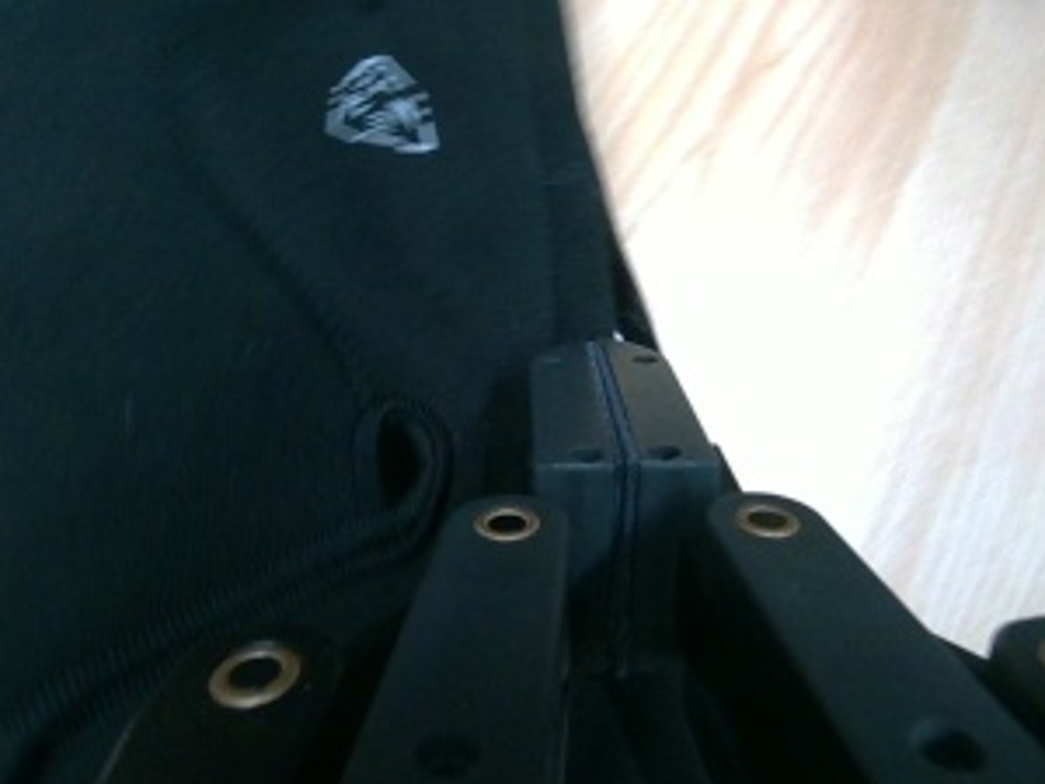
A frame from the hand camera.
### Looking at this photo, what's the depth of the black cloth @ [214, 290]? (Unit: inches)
4.1 in

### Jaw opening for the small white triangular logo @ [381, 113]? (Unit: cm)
1.6 cm

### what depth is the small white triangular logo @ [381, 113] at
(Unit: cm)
11.7 cm

